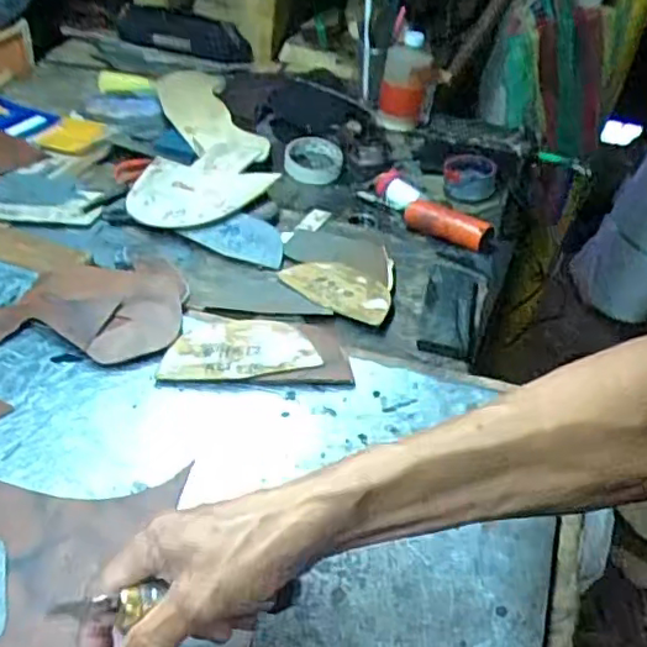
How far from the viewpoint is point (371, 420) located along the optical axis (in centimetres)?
59.1

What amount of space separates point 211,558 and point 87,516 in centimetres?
20.3

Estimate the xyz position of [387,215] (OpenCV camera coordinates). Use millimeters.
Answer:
(89, -151, 965)

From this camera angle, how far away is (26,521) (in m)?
0.498

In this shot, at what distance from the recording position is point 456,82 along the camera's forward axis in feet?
3.964

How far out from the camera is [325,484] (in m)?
0.356

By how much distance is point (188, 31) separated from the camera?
50.07 inches

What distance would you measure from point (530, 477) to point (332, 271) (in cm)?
45.9

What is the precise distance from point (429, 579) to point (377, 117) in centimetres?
86.7

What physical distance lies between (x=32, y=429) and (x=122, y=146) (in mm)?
554

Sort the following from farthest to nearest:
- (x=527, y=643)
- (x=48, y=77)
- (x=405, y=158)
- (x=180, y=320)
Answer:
(x=48, y=77)
(x=405, y=158)
(x=180, y=320)
(x=527, y=643)

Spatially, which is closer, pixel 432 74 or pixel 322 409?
pixel 322 409

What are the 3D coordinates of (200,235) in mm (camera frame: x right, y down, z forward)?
(-146, -105, 821)

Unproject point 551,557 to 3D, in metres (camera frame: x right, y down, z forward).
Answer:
(0.161, 0.165, 0.489)

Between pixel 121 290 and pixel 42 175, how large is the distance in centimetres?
32.1

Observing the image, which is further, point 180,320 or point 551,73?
point 551,73

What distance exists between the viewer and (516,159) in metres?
1.038

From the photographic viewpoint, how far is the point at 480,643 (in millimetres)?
444

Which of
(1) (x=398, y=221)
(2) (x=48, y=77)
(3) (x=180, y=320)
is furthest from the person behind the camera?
(2) (x=48, y=77)

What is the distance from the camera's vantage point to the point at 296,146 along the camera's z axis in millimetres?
1023

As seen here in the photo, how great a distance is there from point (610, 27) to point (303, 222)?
2.364ft

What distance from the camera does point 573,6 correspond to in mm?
1146

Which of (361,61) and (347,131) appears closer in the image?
(347,131)
